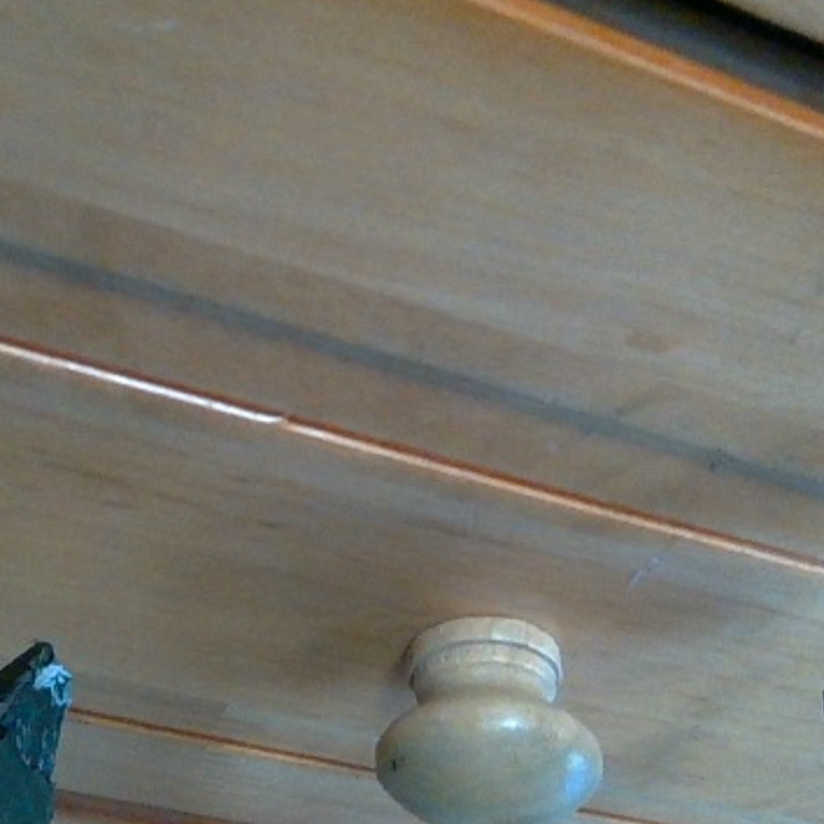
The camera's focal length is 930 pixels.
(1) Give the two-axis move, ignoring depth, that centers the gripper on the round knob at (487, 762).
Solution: Right 0.3 in / down 0.3 in.
